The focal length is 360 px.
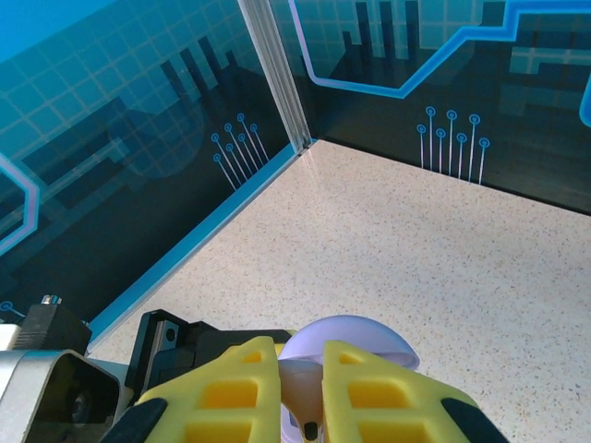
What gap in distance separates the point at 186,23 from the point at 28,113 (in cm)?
29.3

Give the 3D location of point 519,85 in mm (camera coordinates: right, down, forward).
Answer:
(298, -187, 478)

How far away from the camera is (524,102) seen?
490 mm

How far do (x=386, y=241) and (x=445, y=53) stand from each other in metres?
0.295

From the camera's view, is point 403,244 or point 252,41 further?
point 252,41

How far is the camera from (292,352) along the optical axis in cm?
11.5

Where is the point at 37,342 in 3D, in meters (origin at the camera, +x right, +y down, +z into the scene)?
(-0.074, 0.033, 0.102)

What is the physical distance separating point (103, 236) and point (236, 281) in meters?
0.257

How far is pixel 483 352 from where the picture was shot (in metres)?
0.449

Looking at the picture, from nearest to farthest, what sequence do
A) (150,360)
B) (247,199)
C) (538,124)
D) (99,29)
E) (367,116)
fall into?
(150,360)
(538,124)
(99,29)
(367,116)
(247,199)

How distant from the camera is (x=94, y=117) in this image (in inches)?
22.58

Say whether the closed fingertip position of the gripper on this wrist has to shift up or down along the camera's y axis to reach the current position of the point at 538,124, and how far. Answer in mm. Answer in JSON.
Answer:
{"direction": "up", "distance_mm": 175}

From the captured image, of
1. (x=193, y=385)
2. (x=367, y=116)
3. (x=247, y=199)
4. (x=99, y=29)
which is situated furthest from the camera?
(x=247, y=199)

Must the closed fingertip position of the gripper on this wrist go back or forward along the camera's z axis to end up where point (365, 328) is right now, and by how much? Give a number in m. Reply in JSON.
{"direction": "forward", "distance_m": 0.026}

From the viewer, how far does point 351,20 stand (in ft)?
1.929

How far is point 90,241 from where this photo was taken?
64.0 centimetres

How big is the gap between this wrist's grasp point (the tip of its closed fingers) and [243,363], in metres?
0.021

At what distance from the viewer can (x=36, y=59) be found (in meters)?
0.497

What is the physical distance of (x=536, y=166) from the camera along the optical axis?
539mm

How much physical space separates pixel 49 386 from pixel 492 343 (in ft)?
1.601

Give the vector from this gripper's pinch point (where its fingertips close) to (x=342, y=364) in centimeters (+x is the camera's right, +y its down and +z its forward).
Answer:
(0.8, -0.5, -1.7)

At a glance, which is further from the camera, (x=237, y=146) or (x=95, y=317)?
(x=237, y=146)

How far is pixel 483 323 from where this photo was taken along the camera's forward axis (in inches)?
18.58

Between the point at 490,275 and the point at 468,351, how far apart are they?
0.121 meters

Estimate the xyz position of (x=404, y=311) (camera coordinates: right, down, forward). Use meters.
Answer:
(0.153, 0.123, 0.515)

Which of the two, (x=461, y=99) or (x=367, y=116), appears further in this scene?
(x=367, y=116)

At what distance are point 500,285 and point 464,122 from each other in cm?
25.9
